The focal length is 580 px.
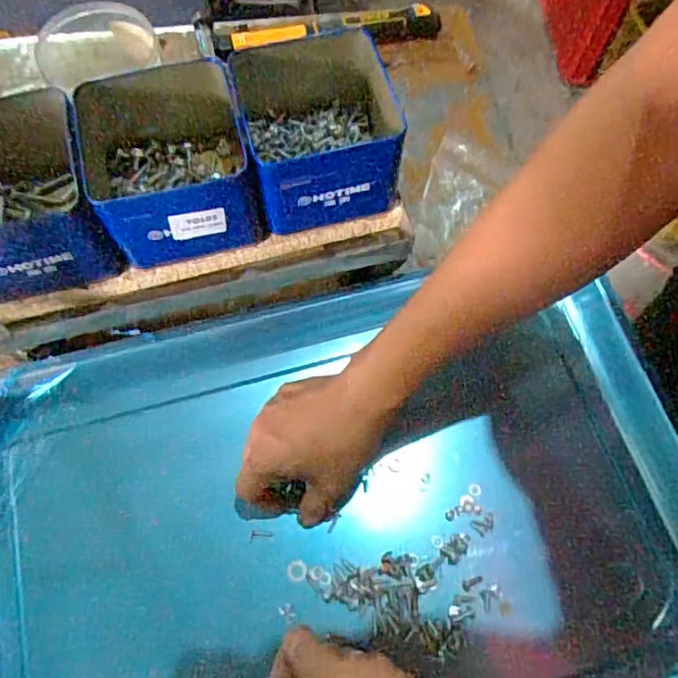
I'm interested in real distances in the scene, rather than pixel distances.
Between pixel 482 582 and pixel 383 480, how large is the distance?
0.363 ft

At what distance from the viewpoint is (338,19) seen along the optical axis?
0.686 m

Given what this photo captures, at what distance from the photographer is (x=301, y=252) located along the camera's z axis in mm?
492

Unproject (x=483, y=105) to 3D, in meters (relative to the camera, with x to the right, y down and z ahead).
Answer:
(0.160, -0.259, 0.643)

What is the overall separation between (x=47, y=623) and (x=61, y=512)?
0.082 m

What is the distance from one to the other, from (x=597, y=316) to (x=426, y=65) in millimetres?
371

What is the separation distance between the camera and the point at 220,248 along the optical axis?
467 millimetres

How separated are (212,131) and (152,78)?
6.3 centimetres

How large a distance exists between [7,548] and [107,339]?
0.586ft

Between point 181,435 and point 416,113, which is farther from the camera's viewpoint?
point 416,113

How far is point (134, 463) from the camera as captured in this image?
501 mm

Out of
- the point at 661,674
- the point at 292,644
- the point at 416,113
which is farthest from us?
the point at 416,113

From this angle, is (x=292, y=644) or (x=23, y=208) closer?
(x=292, y=644)

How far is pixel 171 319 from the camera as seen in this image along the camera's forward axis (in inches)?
18.96

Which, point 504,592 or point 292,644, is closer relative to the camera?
point 292,644

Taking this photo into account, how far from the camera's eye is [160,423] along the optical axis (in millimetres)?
506

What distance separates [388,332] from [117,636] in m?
0.320

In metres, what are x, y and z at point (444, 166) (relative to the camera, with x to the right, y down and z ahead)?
(0.108, -0.177, 0.593)

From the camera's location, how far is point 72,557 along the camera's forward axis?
18.47 inches

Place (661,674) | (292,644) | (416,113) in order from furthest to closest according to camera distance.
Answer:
(416,113), (661,674), (292,644)

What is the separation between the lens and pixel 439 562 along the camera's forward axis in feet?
1.524

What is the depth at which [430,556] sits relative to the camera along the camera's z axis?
46.6cm

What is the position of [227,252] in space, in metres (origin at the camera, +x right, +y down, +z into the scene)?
(-0.091, -0.070, 0.471)
